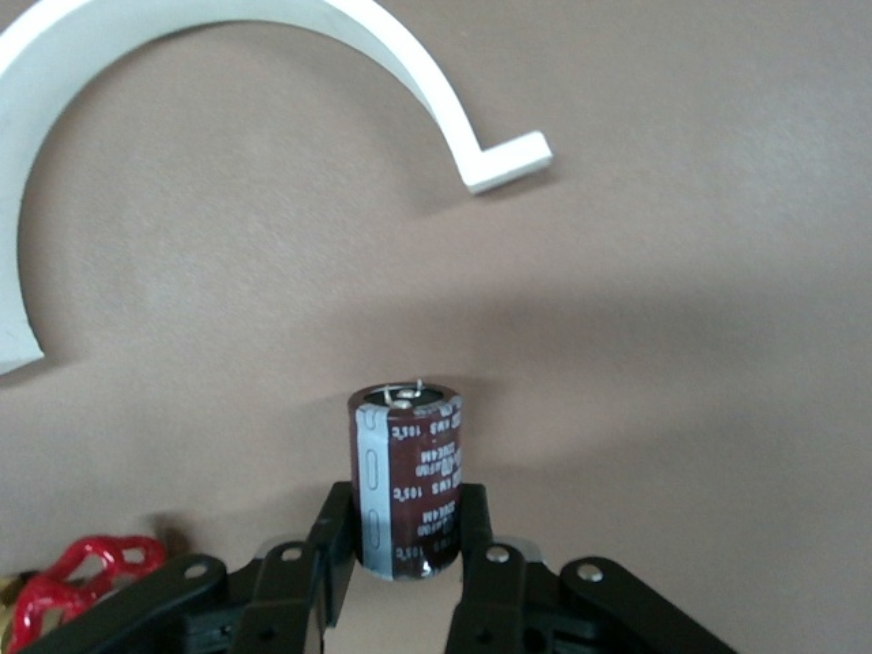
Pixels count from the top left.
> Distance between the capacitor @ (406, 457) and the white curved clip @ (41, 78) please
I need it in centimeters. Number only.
15.3
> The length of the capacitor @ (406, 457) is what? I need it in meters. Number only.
0.050
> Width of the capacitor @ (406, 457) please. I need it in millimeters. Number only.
28
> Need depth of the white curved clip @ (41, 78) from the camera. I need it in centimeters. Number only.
15.3
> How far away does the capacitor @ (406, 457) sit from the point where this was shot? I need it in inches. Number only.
5.0
